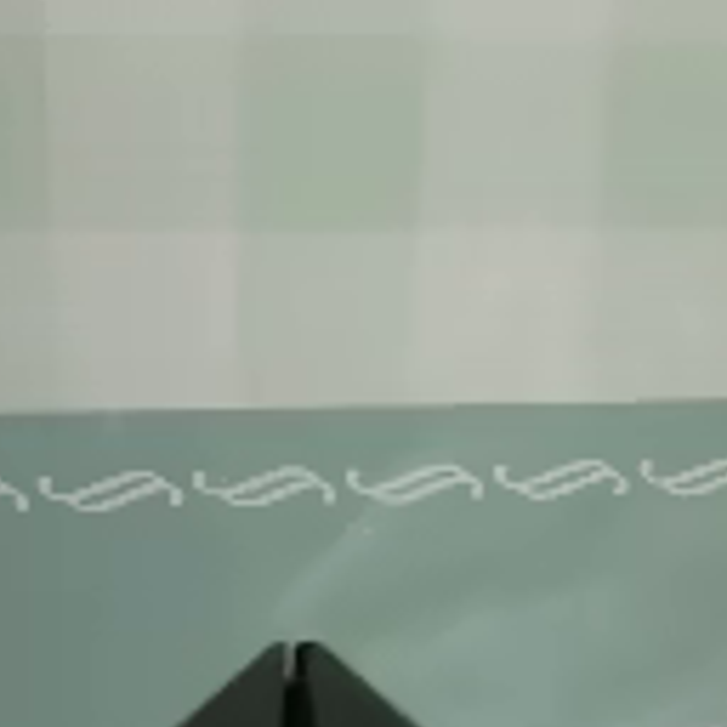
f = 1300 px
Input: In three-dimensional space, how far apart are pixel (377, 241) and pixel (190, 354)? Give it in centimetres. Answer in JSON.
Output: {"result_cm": 5.1}
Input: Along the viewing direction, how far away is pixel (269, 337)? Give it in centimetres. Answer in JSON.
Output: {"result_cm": 30.5}
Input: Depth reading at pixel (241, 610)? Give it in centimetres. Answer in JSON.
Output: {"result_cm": 32.0}
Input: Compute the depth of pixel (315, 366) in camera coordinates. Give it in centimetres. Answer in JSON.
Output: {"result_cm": 30.9}
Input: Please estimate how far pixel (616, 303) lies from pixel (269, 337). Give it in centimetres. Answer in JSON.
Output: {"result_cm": 8.4}
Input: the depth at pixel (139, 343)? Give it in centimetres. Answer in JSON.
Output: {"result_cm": 29.9}
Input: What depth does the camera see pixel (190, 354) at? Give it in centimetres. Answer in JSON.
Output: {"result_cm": 30.2}
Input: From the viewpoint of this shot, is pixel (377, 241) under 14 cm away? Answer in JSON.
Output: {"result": false}
